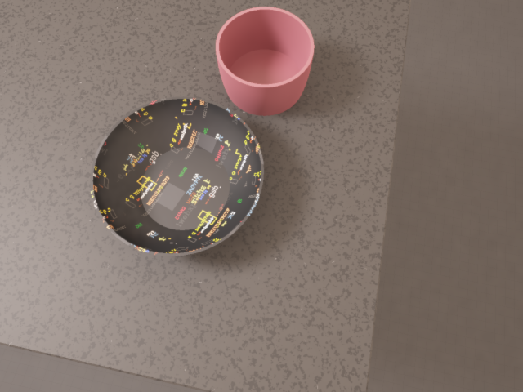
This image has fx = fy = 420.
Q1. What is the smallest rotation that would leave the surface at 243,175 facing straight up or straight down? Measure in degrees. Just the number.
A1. 47

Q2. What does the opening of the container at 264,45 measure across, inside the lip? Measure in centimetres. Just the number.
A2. 10

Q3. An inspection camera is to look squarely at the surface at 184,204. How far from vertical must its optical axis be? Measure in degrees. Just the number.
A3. 0

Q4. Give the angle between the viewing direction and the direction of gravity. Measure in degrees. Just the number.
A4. 20

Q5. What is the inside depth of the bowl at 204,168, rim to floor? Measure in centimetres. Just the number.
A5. 5

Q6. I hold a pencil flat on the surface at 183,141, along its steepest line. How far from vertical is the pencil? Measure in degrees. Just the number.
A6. 47

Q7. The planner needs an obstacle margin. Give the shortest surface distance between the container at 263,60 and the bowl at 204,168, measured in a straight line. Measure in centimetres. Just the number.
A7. 3

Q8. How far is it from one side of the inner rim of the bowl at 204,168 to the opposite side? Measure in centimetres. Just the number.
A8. 18

